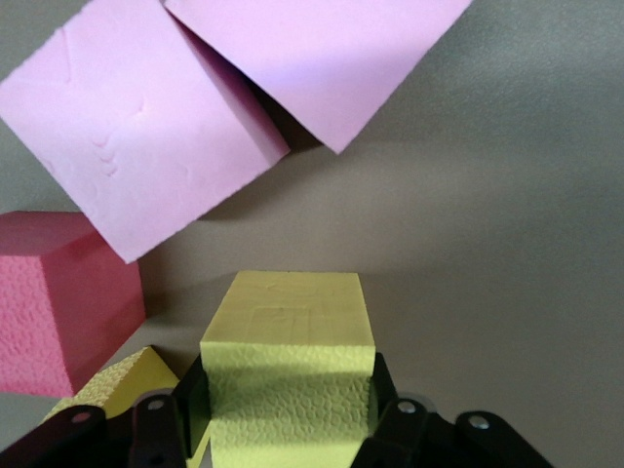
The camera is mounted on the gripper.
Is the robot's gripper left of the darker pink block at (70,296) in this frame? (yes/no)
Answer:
No.
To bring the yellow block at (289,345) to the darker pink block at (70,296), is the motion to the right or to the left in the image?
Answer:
left
